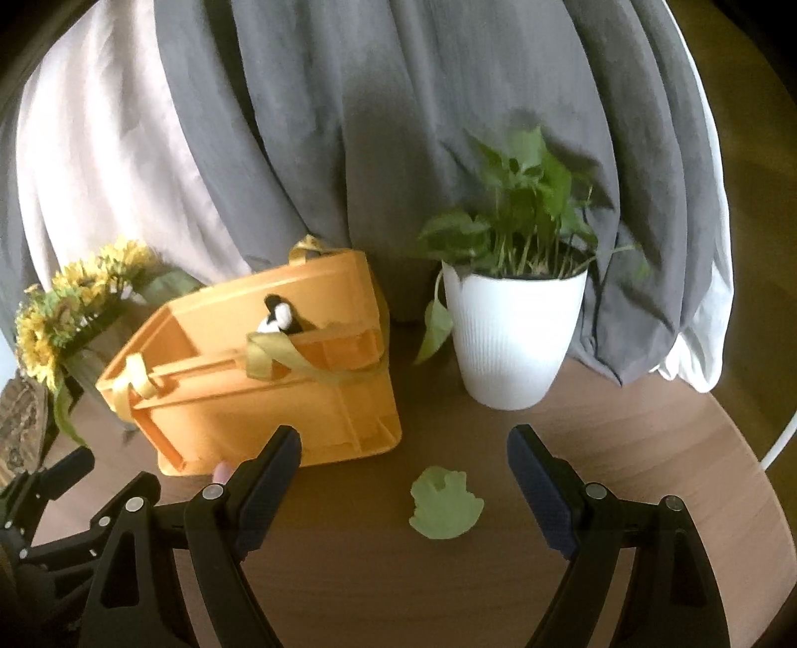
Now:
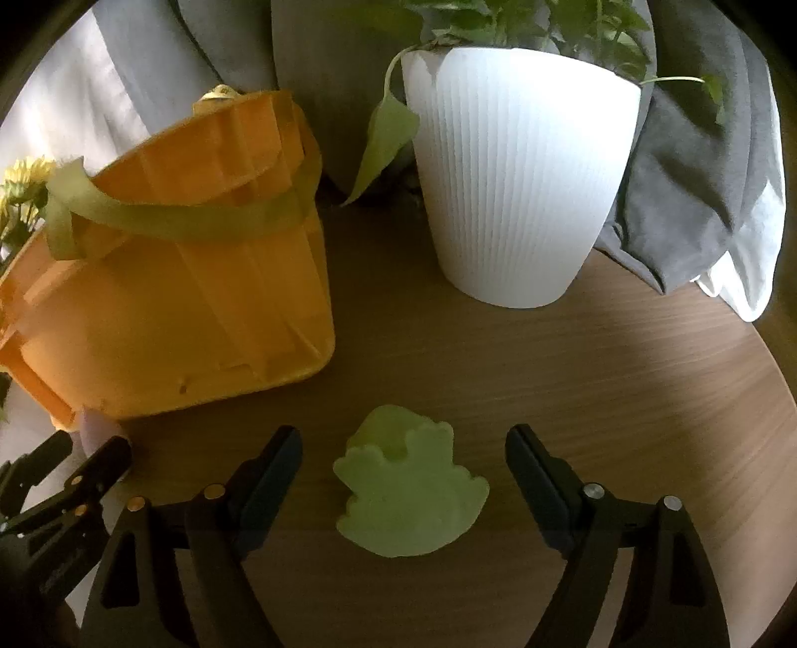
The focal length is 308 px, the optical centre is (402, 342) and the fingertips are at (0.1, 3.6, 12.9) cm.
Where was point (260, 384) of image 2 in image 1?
[358, 454]
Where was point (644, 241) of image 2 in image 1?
[608, 349]
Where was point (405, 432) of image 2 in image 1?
[444, 477]
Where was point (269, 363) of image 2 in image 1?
[362, 442]
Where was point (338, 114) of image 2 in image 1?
[394, 267]
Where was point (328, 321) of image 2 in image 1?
[397, 418]
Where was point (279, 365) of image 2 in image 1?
[368, 443]
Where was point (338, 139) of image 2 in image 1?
[395, 287]
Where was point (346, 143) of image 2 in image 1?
[399, 291]
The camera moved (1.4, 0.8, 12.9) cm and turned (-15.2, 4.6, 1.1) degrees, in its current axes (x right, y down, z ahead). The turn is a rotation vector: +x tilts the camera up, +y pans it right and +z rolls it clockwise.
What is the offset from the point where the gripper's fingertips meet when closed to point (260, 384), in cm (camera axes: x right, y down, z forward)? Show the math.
In image 1: (358, 454)
Lens distortion: too large to triangulate
Estimated depth ≈ 15.2 cm
Right of the camera ≈ -7.7 cm
Down from the camera ≈ 2.3 cm
Offset = (right, down, depth) − fingertips = (-7.7, 2.3, 15.2) − (0.1, 3.6, 12.9) = (-7.8, -1.3, 2.3) cm
Between the fingers? no
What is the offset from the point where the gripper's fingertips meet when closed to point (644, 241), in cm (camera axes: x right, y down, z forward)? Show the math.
In image 1: (608, 349)
Lens distortion: too large to triangulate
Estimated depth ≈ 19.9 cm
Right of the camera ≈ 21.5 cm
Down from the camera ≈ -9.0 cm
Offset = (right, down, depth) − fingertips = (21.5, -9.0, 19.9) − (0.1, 3.6, 12.9) = (21.4, -12.6, 7.0) cm
Between the fingers? no
